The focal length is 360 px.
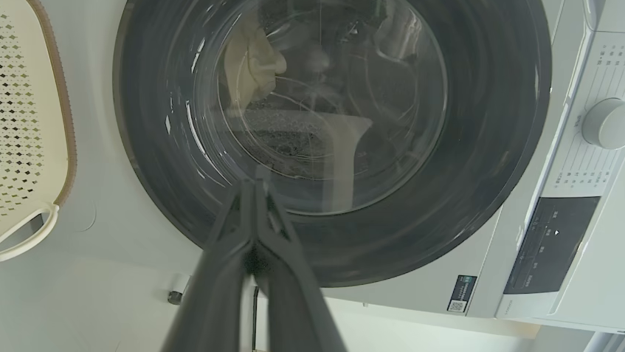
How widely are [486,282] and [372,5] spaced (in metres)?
0.383

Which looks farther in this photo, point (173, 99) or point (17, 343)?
point (17, 343)

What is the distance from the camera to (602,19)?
0.401 m

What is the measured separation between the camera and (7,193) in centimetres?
42.3

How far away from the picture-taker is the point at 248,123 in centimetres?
51.6

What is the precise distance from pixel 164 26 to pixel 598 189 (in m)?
0.544

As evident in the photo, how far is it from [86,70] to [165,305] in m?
1.076

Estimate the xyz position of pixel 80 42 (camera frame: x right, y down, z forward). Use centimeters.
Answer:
(-30.5, -17.5, 41.9)

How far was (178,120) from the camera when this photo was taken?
442 millimetres

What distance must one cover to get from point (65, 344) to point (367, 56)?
81.6 cm

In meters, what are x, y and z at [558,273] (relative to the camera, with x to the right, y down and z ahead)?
(0.312, 0.123, 0.531)

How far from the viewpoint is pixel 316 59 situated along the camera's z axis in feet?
1.505

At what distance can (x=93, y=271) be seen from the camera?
790mm

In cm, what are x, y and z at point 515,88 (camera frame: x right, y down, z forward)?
(21.8, -9.6, 42.3)

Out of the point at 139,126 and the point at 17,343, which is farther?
the point at 17,343

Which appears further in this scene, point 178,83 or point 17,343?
point 17,343

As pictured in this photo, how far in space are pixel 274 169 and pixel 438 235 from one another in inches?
8.89

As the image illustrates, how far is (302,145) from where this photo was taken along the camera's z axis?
1.681 feet

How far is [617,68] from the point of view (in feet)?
1.391

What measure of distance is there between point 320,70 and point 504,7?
0.674 ft

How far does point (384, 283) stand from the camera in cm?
54.9
